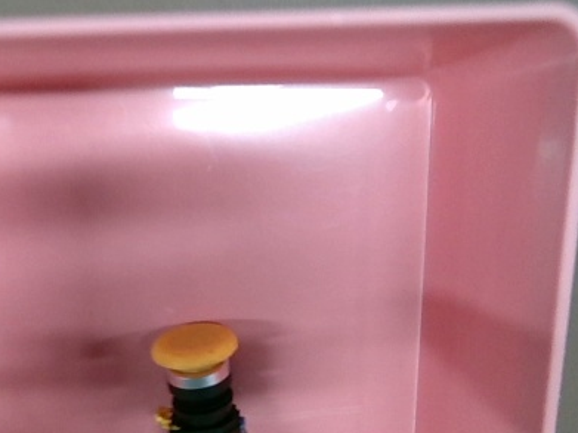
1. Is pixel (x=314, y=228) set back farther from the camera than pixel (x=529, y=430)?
Yes.
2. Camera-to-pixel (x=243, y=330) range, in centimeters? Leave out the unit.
27.8
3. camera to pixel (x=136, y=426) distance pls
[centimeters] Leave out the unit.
28.0
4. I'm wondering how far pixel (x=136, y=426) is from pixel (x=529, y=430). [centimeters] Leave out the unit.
18.2
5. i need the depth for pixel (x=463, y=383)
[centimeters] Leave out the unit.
24.4
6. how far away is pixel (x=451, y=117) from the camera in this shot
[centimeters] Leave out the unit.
24.6
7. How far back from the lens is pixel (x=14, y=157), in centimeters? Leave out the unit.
25.2
